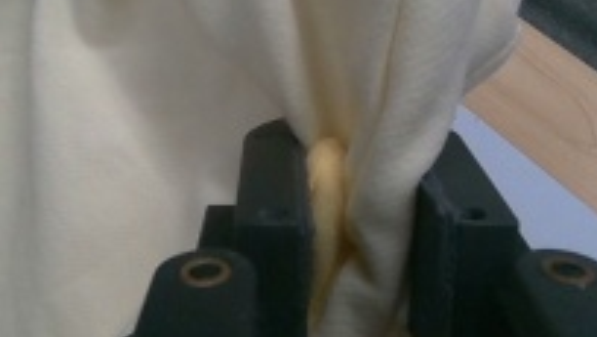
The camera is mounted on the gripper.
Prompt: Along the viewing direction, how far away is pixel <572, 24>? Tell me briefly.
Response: It's 125.5 cm away.

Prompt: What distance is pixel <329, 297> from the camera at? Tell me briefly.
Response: Somewhere near 9.3 cm.

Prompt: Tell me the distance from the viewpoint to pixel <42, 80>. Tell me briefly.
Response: Maybe 11.5 cm.

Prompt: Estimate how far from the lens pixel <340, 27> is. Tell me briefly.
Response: I'd estimate 8.5 cm.

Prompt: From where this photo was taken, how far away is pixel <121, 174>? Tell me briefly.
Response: I'd say 12.0 cm.

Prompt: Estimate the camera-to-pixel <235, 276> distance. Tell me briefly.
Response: Roughly 6.8 cm from the viewpoint.

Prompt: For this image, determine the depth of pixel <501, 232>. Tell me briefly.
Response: Roughly 7.5 cm.

